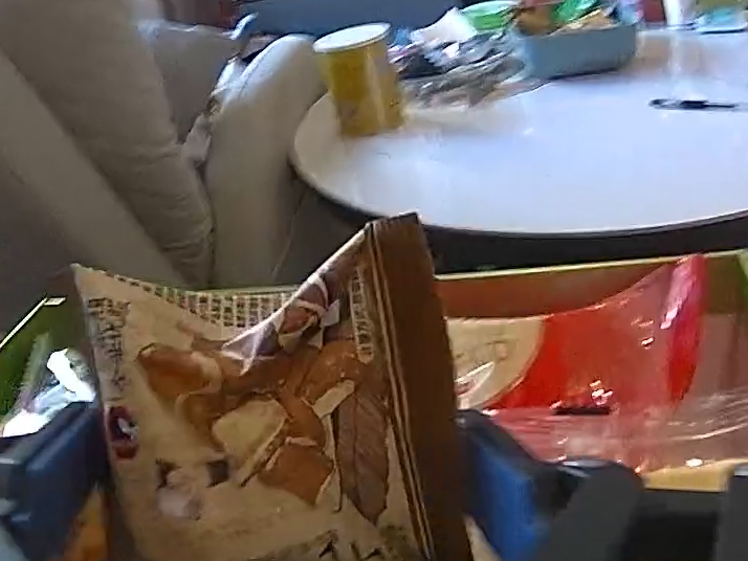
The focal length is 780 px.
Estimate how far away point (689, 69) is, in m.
0.82
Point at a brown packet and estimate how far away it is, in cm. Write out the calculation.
Location: (285, 446)
Edges: (109, 452), (455, 397)
Size in pixels = √((455 − 109)² + (452 − 397)²) = 350 px
Physical size ≈ 5.7 cm
Depth = focal length × physical size ÷ size in pixels = 780 × 5.7 ÷ 350 = 12.7 cm
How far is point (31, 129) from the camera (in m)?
0.51
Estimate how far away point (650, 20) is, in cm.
102.4
